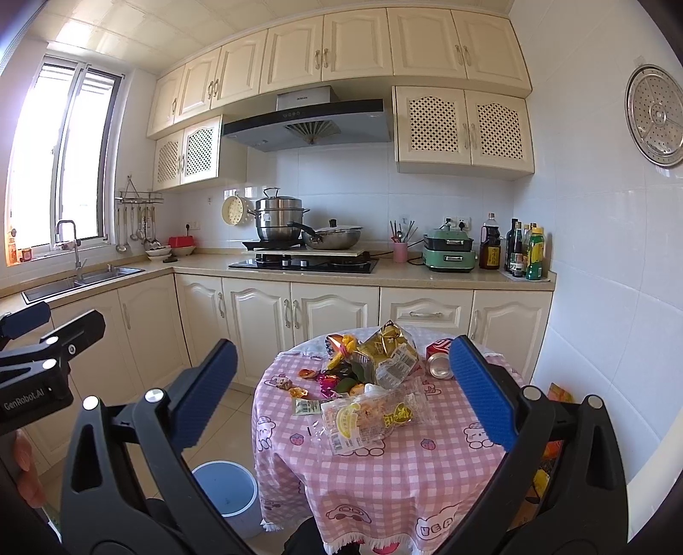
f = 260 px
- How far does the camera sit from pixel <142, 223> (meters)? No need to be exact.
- 1.61 m
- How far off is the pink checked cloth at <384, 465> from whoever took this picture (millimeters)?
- 286 mm
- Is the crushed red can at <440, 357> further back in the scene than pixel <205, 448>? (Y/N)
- N
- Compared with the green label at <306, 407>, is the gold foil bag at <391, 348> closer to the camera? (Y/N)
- N
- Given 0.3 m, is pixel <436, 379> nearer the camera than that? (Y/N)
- N
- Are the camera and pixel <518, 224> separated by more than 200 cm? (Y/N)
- N
